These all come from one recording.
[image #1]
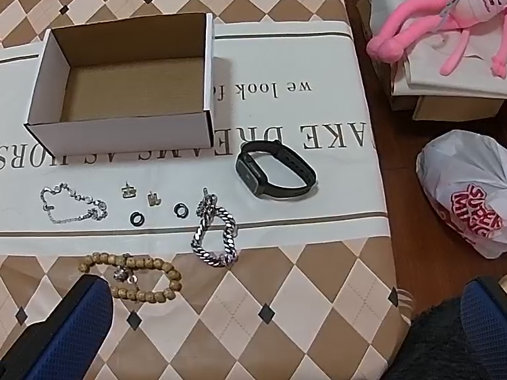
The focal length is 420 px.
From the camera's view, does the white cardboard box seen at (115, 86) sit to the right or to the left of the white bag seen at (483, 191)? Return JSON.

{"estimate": "left"}

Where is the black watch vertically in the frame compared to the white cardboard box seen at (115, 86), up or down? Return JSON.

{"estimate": "down"}

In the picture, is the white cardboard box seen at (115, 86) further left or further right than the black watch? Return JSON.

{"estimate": "left"}

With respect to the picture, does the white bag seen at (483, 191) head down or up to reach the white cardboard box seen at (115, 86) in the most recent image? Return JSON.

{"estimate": "up"}

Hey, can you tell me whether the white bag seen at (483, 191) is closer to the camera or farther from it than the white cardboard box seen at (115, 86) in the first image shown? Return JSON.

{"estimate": "farther"}

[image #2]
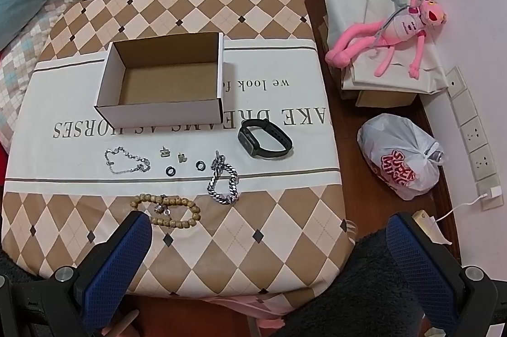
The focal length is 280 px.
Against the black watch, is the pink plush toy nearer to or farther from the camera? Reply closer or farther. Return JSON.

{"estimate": "farther"}

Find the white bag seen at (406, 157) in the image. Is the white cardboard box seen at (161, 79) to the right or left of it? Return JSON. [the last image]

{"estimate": "left"}

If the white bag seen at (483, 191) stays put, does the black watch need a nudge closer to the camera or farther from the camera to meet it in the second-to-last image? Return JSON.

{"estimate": "farther"}

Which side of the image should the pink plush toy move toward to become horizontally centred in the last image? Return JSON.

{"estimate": "left"}

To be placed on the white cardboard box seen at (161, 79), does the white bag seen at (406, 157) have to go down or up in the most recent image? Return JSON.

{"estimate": "up"}

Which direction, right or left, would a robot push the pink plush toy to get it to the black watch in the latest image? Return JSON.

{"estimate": "left"}

